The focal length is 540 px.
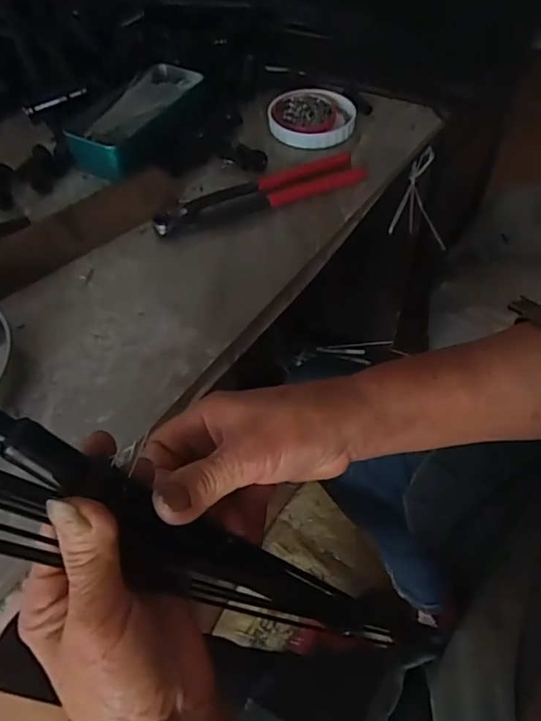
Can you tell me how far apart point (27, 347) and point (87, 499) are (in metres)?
0.21

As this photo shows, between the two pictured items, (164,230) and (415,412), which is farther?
(164,230)

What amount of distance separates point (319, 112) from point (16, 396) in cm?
40.9

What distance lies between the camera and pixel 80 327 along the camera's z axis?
41.6cm

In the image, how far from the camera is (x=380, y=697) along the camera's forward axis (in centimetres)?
38.7

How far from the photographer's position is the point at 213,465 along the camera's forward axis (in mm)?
269

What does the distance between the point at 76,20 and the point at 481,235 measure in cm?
80.6

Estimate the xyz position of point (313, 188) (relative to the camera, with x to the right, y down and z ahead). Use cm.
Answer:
(4.0, -15.7, 49.1)

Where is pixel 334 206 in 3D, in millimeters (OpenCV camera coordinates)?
(60, -142, 492)

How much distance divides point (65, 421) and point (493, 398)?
0.27 m

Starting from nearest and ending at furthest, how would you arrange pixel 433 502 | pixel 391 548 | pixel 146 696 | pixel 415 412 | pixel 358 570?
pixel 146 696 < pixel 415 412 < pixel 433 502 < pixel 391 548 < pixel 358 570

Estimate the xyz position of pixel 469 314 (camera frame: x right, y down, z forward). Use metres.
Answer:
(0.401, -0.093, 1.044)

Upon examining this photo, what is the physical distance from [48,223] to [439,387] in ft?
1.11

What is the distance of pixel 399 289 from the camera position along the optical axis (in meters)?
1.18

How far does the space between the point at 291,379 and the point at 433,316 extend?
38.0 centimetres

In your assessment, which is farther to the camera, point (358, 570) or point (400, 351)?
point (400, 351)

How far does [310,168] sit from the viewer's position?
50.6cm

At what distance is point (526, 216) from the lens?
1.03 m

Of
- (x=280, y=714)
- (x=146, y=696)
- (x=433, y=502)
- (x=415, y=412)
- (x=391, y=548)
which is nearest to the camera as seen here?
(x=146, y=696)

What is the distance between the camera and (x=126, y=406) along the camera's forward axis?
1.212ft

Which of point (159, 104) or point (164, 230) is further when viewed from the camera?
point (159, 104)

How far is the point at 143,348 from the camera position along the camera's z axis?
401 millimetres

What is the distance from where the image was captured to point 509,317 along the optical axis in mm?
1002
